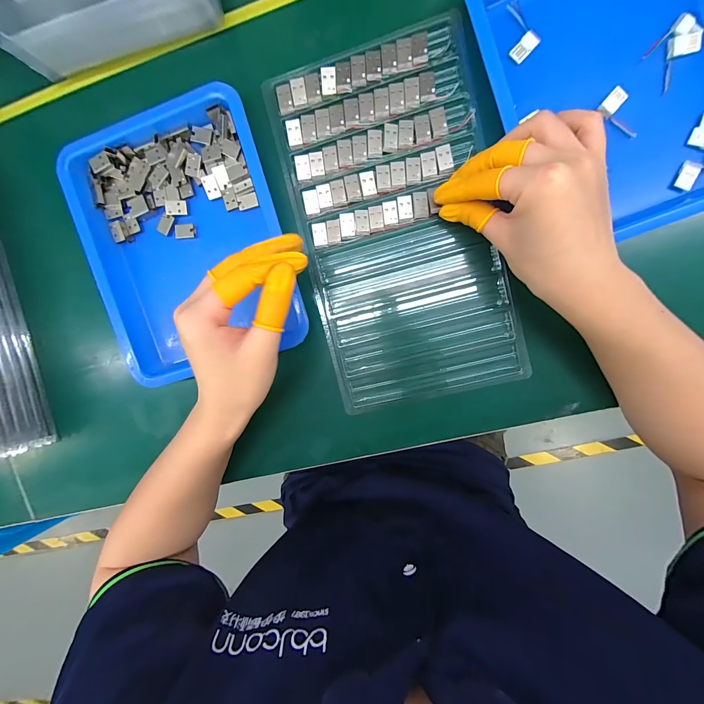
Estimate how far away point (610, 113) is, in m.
0.228
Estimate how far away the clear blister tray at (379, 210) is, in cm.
26.4
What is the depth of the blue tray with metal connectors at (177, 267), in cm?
26.8
